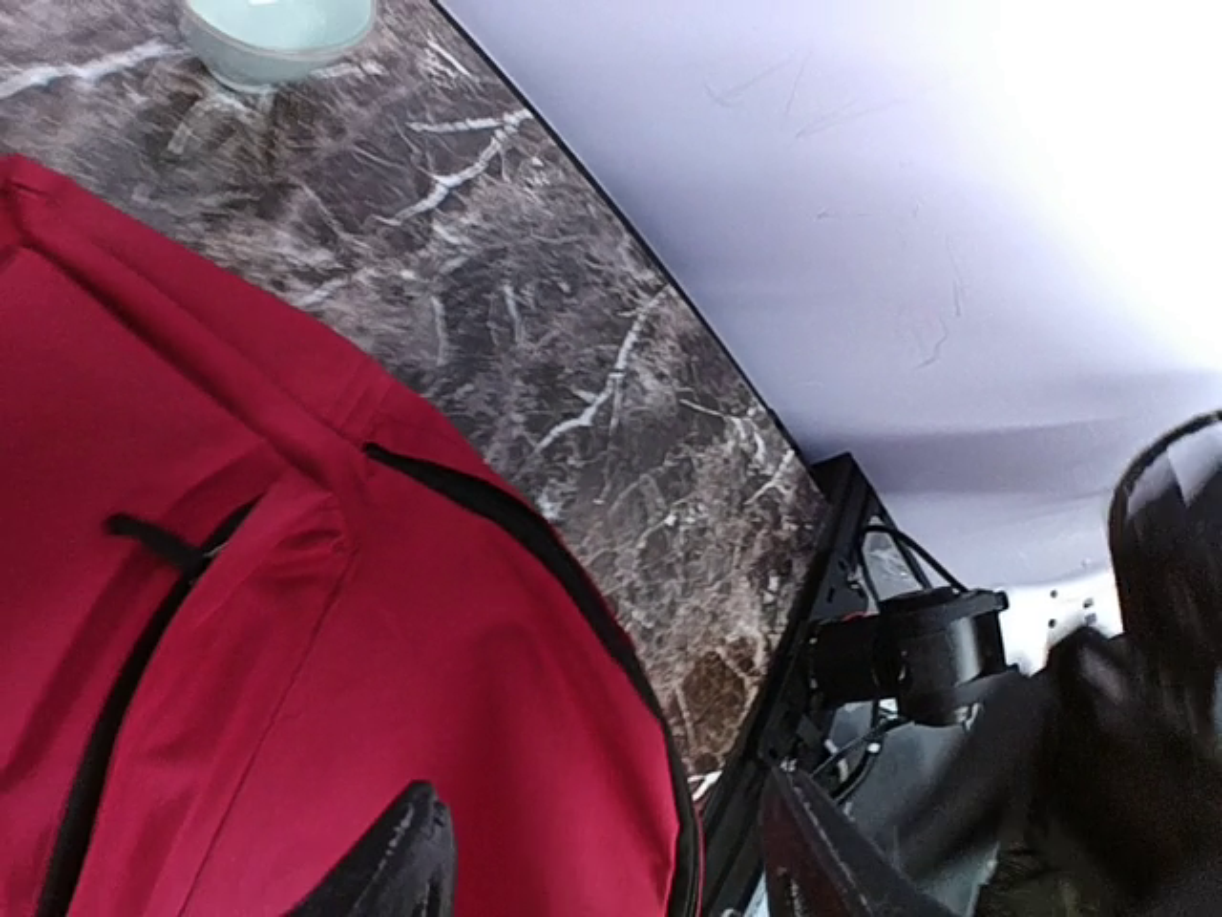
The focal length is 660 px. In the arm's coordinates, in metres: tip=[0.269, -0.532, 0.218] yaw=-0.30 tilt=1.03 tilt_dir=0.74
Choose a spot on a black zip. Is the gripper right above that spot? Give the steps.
Black zip: pixel (468, 491)
Where the gripper would land: (323, 752)
Offset right in the image ≈ 0.047 m
Offset up in the image ≈ 0.106 m
Image right, in the arm's axes = (cos(yaw), sin(yaw)) = (cos(-0.30), sin(-0.30)) = (0.955, -0.296)
Image up, in the arm's axes = (-sin(yaw), cos(yaw)) = (0.296, 0.955)
Move = offset right × image right + offset up × image up = 0.047 × (0.955, -0.296) + 0.106 × (0.296, 0.955) = (0.076, 0.087) m
Target = tip + move = (0.269, -0.532) + (0.076, 0.087) = (0.345, -0.445) m
Length of the move = √(0.076² + 0.087²) = 0.116 m
Lined up (within 0.02 m)? 0.116 ≥ 0.02, so no
